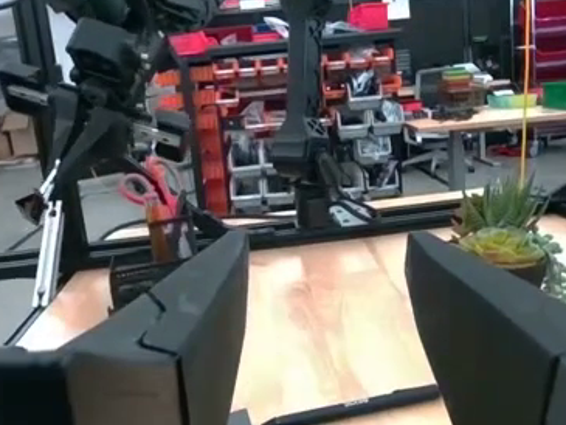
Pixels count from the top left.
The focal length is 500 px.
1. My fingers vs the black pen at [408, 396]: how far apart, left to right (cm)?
8.7 cm right
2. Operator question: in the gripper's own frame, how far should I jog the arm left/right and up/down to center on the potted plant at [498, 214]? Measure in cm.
21.0 cm right, then 16.8 cm down
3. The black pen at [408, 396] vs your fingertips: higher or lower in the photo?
lower
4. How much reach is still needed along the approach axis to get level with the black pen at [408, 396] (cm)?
19.7 cm
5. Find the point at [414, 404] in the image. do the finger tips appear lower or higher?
higher
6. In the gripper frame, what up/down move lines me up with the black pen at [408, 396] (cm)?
24.0 cm down
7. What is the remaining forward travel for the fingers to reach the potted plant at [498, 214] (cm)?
36.0 cm
